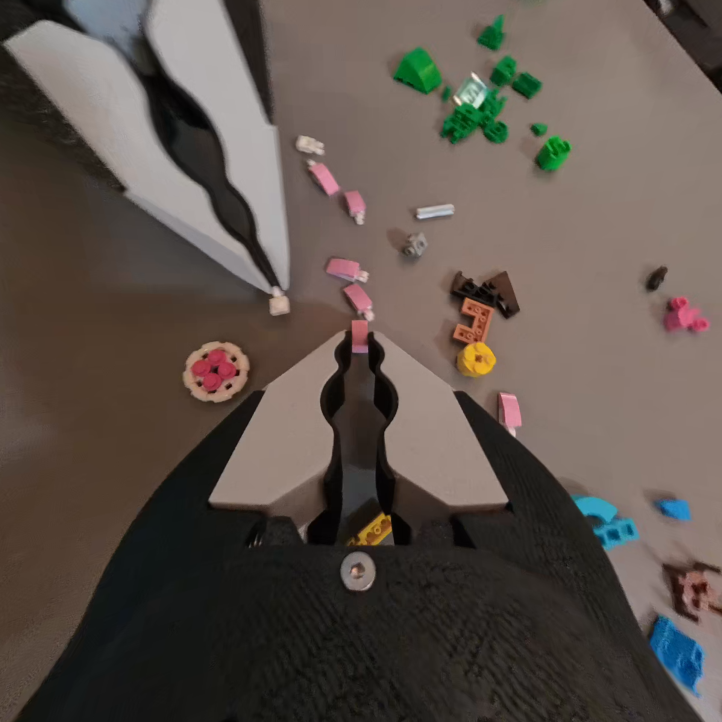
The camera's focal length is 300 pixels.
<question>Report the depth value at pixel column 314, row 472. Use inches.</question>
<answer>2.8 inches</answer>
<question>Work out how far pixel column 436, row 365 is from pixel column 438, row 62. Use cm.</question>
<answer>21.9 centimeters</answer>
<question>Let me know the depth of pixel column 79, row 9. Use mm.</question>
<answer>97 millimeters</answer>
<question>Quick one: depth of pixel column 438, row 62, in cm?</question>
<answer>21.2 centimeters</answer>
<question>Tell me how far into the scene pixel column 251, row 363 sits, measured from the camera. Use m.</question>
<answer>0.149 meters</answer>
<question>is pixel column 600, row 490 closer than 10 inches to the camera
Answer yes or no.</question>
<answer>yes</answer>
